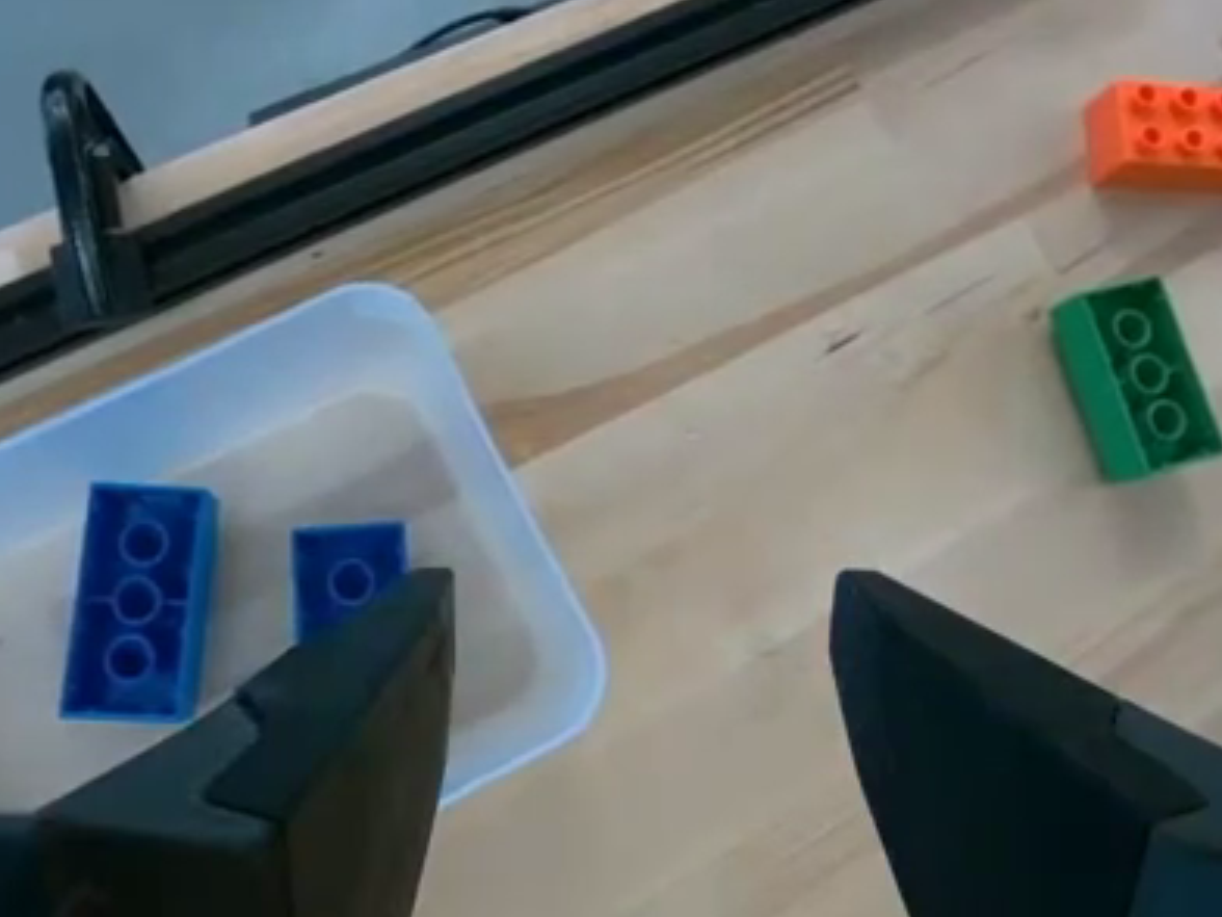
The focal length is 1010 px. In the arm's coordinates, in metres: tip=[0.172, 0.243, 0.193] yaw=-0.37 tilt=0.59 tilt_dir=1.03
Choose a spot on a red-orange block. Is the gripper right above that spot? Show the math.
Red-orange block: pixel (1179, 138)
Going straight down, the gripper lands at: (527, 664)
Offset right in the picture ≈ 0.229 m
Offset up in the picture ≈ 0.181 m
Picture right, in the arm's axes = (cos(yaw), sin(yaw)) = (cos(-0.37), sin(-0.37)) = (0.932, -0.362)
Picture up, in the arm's axes = (-sin(yaw), cos(yaw)) = (0.362, 0.932)
Move = offset right × picture right + offset up × picture up = 0.229 × (0.932, -0.362) + 0.181 × (0.362, 0.932) = (0.279, 0.086) m
Goal = tip + move = (0.172, 0.243) + (0.279, 0.086) = (0.451, 0.329) m
Distance to move = √(0.279² + 0.086²) = 0.292 m
Lined up (within 0.02 m)? 0.292 ≥ 0.02, so no
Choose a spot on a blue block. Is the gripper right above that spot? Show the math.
Blue block: pixel (148, 525)
Going straight down, the gripper lands at: (527, 664)
Offset right in the picture ≈ -0.109 m
Offset up in the picture ≈ 0.037 m
Picture right, in the arm's axes = (cos(yaw), sin(yaw)) = (cos(-0.37), sin(-0.37)) = (0.932, -0.362)
Picture up, in the arm's axes = (-sin(yaw), cos(yaw)) = (0.362, 0.932)
Move = offset right × picture right + offset up × picture up = -0.109 × (0.932, -0.362) + 0.037 × (0.362, 0.932) = (-0.088, 0.074) m
Goal = tip + move = (0.172, 0.243) + (-0.088, 0.074) = (0.084, 0.317) m
Distance to move = √((-0.088)² + 0.074²) = 0.115 m
Lined up (within 0.02 m)? 0.115 ≥ 0.02, so no
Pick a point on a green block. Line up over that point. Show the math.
Green block: pixel (1126, 360)
Going straight down, the gripper lands at: (527, 664)
Offset right in the picture ≈ 0.203 m
Offset up in the picture ≈ 0.100 m
Picture right, in the arm's axes = (cos(yaw), sin(yaw)) = (cos(-0.37), sin(-0.37)) = (0.932, -0.362)
Picture up, in the arm's axes = (-sin(yaw), cos(yaw)) = (0.362, 0.932)
Move = offset right × picture right + offset up × picture up = 0.203 × (0.932, -0.362) + 0.100 × (0.362, 0.932) = (0.225, 0.020) m
Goal = tip + move = (0.172, 0.243) + (0.225, 0.020) = (0.397, 0.263) m
Distance to move = √(0.225² + 0.020²) = 0.226 m
Lined up already (within 0.02 m)? 0.226 ≥ 0.02, so no
